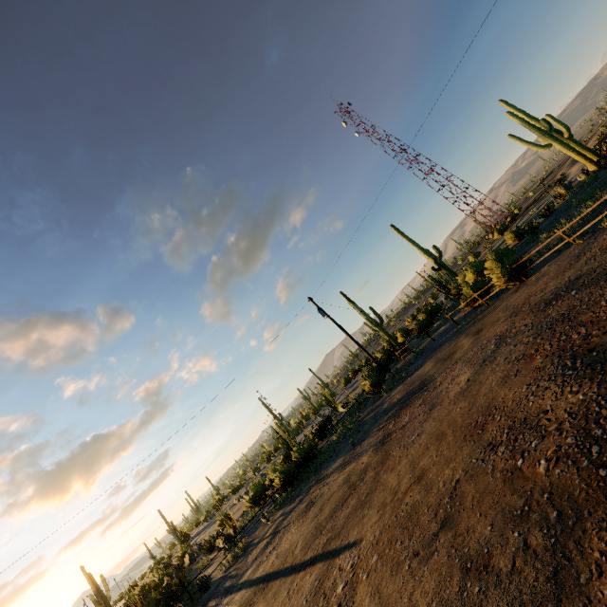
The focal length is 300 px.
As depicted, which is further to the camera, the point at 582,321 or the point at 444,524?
the point at 582,321

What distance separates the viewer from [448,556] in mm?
4051

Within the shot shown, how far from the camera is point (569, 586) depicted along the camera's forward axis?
8.79ft

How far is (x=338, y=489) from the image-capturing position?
35.7ft

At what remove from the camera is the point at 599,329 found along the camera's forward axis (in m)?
5.36

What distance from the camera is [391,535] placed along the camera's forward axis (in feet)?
18.2

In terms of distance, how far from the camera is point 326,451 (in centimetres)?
1798

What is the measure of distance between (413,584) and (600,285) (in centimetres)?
720

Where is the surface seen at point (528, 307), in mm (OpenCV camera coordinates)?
(7335, 139, 9883)

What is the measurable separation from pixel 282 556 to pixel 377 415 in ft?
24.8

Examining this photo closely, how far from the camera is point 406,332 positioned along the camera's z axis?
34.8 m

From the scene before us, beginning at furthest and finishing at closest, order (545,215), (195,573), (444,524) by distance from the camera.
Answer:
(545,215) → (195,573) → (444,524)

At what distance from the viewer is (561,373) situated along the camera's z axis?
5223mm

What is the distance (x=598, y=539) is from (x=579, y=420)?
1.71 meters

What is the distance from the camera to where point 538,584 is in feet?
9.42

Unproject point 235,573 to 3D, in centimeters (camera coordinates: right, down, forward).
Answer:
(-290, 1153, 1297)

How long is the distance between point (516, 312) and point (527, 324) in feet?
8.44

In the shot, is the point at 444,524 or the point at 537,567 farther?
the point at 444,524

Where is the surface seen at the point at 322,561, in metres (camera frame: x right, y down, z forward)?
(0.46, 6.10, 7.16)

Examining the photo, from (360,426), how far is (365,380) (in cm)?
654

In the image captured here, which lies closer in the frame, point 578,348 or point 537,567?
point 537,567

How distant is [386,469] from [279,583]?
4.27 m

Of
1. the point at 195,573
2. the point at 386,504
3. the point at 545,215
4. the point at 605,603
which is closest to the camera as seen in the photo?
the point at 605,603
